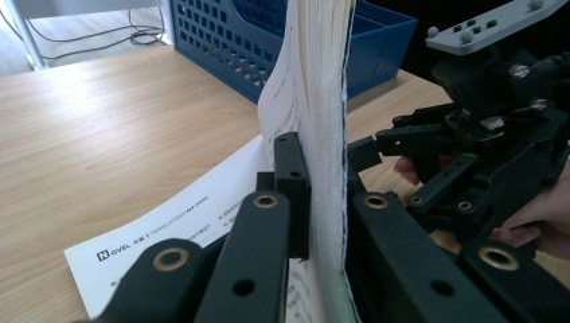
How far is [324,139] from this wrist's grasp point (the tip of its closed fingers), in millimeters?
38

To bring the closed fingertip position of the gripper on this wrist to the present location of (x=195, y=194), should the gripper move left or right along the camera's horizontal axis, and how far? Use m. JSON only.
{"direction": "left", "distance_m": 0.082}

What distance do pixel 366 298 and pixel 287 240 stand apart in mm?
25

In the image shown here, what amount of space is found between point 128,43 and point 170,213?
1908mm

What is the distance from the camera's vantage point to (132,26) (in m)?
1.852

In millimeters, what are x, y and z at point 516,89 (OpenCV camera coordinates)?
(120, -37, 148)

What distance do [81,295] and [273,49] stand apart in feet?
0.832

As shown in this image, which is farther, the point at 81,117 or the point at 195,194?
the point at 81,117

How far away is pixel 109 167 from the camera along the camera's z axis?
0.251 metres

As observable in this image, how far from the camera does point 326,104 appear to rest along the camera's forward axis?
0.074m

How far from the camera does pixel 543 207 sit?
0.165 metres

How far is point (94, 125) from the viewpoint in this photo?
290 mm

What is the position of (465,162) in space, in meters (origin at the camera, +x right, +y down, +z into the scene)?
(0.101, 0.001, 0.160)

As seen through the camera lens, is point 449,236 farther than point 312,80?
Yes

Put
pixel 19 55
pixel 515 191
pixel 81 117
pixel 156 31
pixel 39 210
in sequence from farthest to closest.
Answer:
pixel 156 31 → pixel 19 55 → pixel 81 117 → pixel 39 210 → pixel 515 191

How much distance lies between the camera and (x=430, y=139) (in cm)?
19.8

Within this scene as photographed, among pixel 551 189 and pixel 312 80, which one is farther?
pixel 551 189

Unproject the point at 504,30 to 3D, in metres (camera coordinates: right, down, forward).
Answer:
(0.110, -0.065, 0.143)

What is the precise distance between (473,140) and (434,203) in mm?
47

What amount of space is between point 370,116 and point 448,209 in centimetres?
23.5

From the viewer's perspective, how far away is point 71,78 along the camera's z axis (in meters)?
0.351

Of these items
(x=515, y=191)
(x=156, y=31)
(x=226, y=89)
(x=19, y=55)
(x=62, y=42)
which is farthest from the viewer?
(x=156, y=31)

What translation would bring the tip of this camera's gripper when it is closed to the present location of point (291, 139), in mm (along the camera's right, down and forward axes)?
(-8, -14, -8)

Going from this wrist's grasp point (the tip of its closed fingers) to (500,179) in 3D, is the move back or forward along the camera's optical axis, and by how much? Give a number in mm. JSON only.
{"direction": "forward", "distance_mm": 33}

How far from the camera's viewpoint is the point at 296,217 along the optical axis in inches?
3.27

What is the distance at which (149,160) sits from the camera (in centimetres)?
26.3

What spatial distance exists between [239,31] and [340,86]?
287 millimetres
